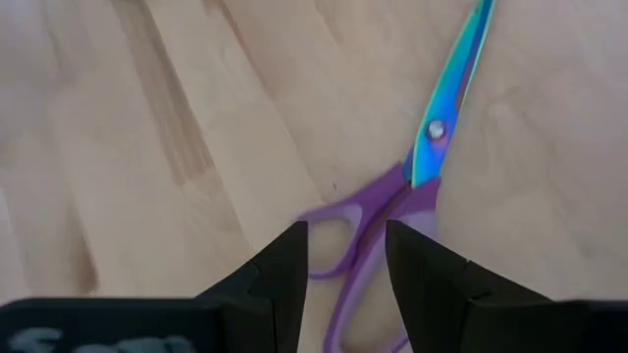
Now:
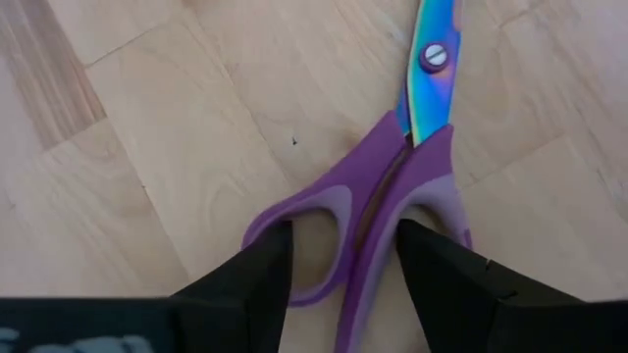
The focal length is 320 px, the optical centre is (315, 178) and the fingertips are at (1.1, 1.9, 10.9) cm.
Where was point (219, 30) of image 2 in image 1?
[287, 109]
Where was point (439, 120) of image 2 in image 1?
[432, 172]
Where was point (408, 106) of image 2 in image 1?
[412, 162]
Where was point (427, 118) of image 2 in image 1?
[424, 170]
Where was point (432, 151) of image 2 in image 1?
[424, 192]
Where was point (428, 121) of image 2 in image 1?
[424, 172]
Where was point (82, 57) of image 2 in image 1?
[201, 123]
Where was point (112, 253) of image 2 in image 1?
[214, 255]
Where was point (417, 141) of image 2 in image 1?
[414, 185]
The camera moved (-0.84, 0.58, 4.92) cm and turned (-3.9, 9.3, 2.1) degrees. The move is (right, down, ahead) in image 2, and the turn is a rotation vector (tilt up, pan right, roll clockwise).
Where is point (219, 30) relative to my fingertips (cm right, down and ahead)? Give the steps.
Same point in image 1: (287, 109)
Lens distortion: small
With the camera's turn undone = (287, 109) rotated by (3.9, -9.3, -2.1) degrees = (229, 86)
Disparity in y = 86 - 30 = 56 px
Pixels from centre = 86 - 178 = -92 px
Depth = (focal length * move down - pixels from centre * move ahead) / disparity = (320 * 0.58 - (-92) * 4.92) / 56 = (185.6 - (-452.64)) / 56 = 638.24 / 56 = 11.4 cm
Right of the camera = (x - centre x) * depth / focal length = (219 - 315) * 11.4 / 320 = -3.4 cm
Down from the camera = (y - centre y) * depth / focal length = (30 - 178) * 11.4 / 320 = -5.3 cm
From the fingertips = (right, down, depth) - fingertips = (-3.4, -5.3, 11.4) - (1.1, 1.9, 10.9) = (-4.5, -7.2, 0.5) cm
Would closing now pinch that exact spot? no
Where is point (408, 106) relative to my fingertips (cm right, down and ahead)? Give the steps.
Same point in image 1: (412, 162)
Lens distortion: small
With the camera's turn undone = (412, 162) rotated by (3.9, -9.3, -2.1) degrees = (357, 138)
Disparity in x = 357 - 408 = -51 px
Pixels from centre = 357 - 315 = 42 px
Depth = (focal length * move right - pixels from centre * move ahead) / disparity = (320 * (-0.84) - 42 * 4.92) / (-51) = (-268.8 - 206.64) / (-51) = -475.44 / (-51) = 9.3 cm
Right of the camera = (x - centre x) * depth / focal length = (408 - 315) * 9.3 / 320 = 2.7 cm
Down from the camera = (y - centre y) * depth / focal length = (106 - 178) * 9.3 / 320 = -2.1 cm
From the fingertips = (right, down, depth) - fingertips = (2.7, -2.1, 9.3) - (1.1, 1.9, 10.9) = (1.6, -4.0, -1.6) cm
Would closing now pinch that exact spot? no
